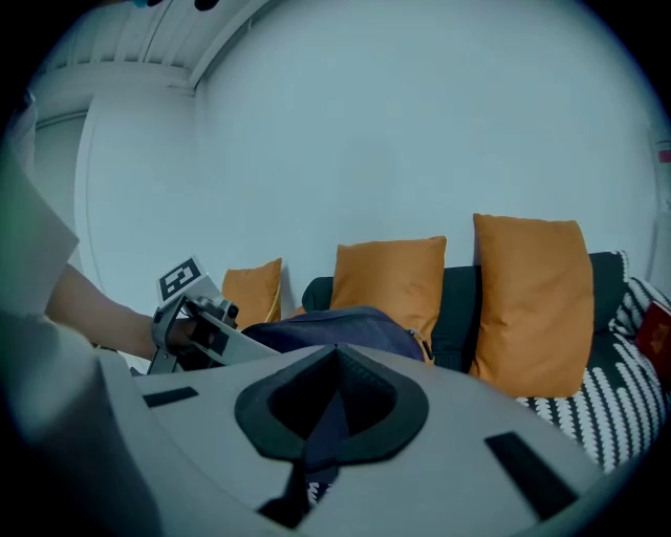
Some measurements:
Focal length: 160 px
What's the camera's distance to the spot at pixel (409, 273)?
The spot at pixel (409, 273) sits about 0.41 meters away.
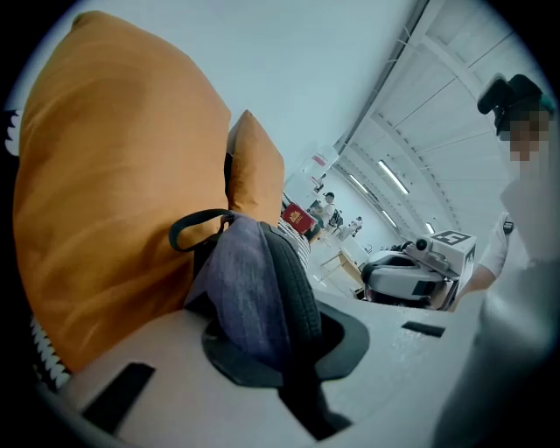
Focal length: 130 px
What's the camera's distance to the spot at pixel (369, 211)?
The spot at pixel (369, 211) sits about 4.27 meters away.
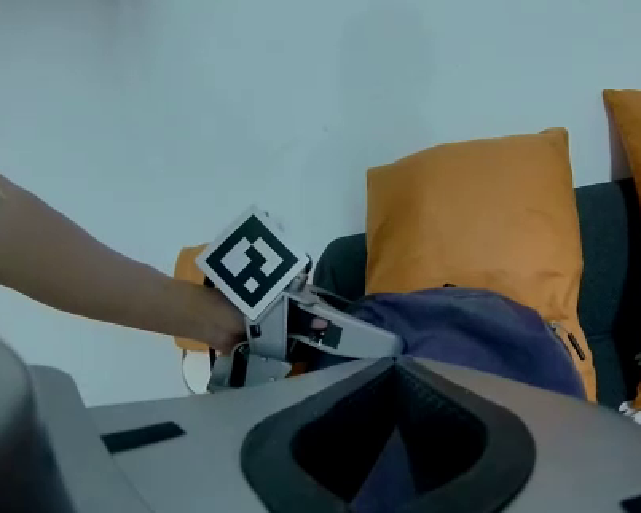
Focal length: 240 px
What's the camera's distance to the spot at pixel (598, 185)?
The spot at pixel (598, 185) sits about 0.24 meters away.
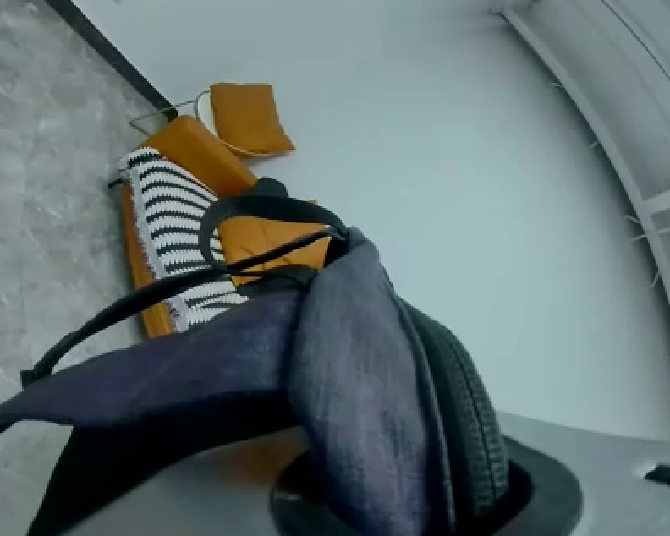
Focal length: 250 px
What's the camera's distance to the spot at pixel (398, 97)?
The spot at pixel (398, 97) sits about 1.45 meters away.
